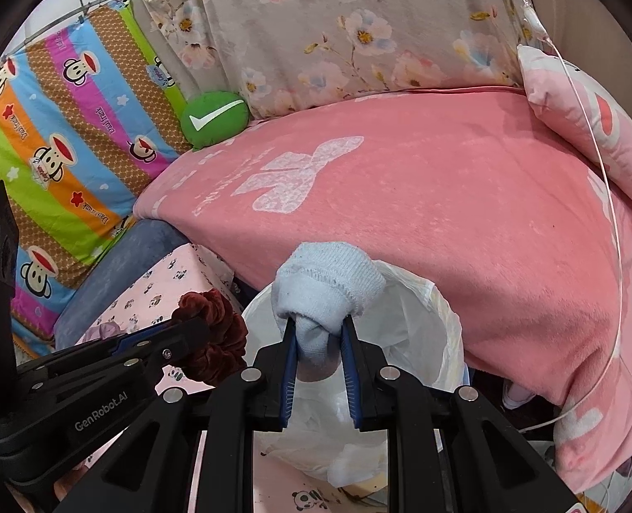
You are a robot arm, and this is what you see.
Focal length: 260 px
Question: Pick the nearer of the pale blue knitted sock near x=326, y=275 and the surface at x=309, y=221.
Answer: It's the pale blue knitted sock near x=326, y=275.

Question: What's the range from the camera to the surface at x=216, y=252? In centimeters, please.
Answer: Close to 61.1 centimeters.

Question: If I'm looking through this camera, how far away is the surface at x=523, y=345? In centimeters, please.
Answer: It's roughly 20.4 centimeters from the lens.

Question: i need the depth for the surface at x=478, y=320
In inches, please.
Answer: I'd say 9.2 inches.

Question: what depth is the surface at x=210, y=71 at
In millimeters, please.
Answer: 924 millimeters.

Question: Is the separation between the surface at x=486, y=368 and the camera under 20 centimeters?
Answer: No

